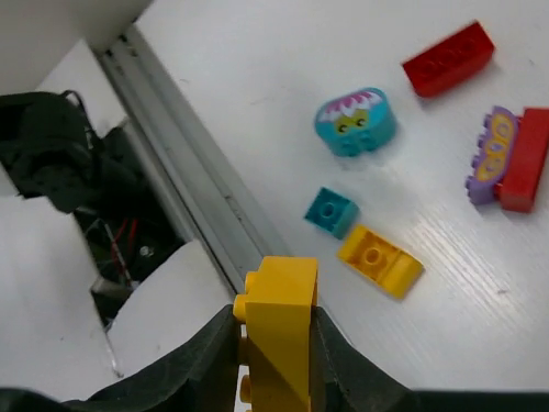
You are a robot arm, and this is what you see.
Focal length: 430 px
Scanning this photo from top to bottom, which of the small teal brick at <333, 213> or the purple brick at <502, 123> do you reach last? the small teal brick
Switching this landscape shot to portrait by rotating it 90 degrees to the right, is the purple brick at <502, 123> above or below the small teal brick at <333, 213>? below
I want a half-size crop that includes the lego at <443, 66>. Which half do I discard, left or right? left
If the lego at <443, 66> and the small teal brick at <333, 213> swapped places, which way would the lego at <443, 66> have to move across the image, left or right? left
